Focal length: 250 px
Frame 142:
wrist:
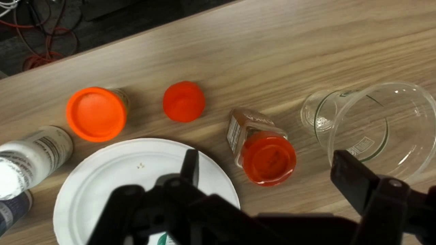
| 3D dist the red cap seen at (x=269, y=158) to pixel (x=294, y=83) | 5.2 in |
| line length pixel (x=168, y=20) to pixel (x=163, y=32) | 42.2 in |
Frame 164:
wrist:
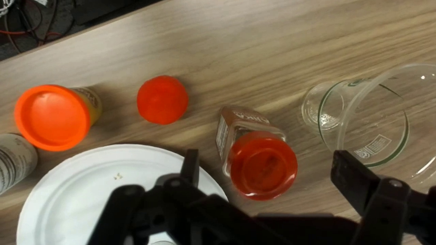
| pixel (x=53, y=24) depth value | 46.0 in |
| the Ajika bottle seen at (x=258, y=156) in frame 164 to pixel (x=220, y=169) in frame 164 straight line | 4.8 in |
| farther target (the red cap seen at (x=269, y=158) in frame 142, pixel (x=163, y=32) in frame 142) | pixel (x=163, y=32) in frame 142 |
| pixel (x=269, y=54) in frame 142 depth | 11.1 in |
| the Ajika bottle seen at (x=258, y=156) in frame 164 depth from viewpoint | 6.1 in |
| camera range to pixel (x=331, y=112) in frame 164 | 7.3 in |
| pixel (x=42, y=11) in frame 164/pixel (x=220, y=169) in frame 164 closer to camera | pixel (x=220, y=169) in frame 164 |
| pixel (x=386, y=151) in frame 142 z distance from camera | 9.6 in |
